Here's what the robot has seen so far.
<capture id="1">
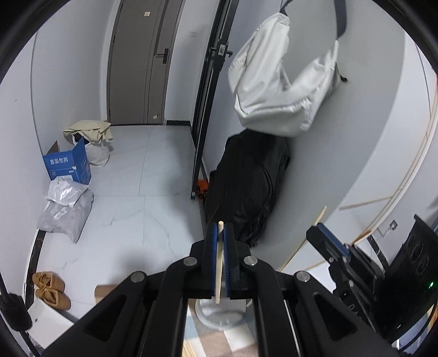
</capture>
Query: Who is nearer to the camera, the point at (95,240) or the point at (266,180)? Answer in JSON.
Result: {"value": "point at (266,180)"}
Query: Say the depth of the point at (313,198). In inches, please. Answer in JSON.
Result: {"value_in": 15.0}
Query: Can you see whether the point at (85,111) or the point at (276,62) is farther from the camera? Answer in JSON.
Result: {"value": "point at (85,111)"}
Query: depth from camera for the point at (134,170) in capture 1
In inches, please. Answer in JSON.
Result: {"value_in": 50.8}
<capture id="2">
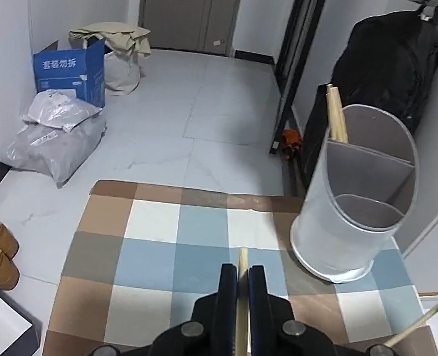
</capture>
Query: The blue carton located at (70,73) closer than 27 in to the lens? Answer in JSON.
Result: {"value": false}
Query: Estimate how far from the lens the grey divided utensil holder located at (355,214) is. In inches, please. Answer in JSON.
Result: {"value_in": 9.6}
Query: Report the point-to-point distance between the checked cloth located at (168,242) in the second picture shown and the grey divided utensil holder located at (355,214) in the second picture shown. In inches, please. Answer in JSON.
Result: {"value_in": 7.9}
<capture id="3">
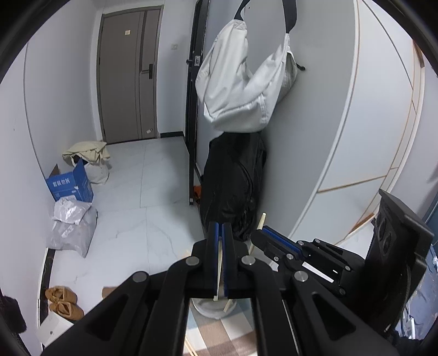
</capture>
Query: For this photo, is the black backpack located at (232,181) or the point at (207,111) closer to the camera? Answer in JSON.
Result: {"value": "point at (207,111)"}
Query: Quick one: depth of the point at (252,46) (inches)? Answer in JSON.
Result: {"value_in": 13.9}
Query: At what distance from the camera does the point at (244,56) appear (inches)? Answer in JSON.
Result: {"value_in": 13.0}
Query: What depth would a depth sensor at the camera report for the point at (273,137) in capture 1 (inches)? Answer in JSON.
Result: {"value_in": 17.1}
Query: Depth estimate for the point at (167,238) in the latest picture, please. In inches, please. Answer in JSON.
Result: {"value_in": 38.7}
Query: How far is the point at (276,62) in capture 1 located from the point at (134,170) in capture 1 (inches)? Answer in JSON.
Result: {"value_in": 51.7}
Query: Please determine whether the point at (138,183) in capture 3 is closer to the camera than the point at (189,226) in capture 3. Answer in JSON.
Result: {"value": false}
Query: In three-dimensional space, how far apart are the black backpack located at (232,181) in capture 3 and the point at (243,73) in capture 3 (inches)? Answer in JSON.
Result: {"value_in": 11.7}
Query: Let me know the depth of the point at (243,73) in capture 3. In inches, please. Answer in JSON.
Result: {"value_in": 13.8}
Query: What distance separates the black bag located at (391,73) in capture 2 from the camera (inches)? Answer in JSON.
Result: {"value_in": 15.6}
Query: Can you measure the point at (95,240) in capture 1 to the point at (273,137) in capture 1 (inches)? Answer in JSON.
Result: {"value_in": 39.9}
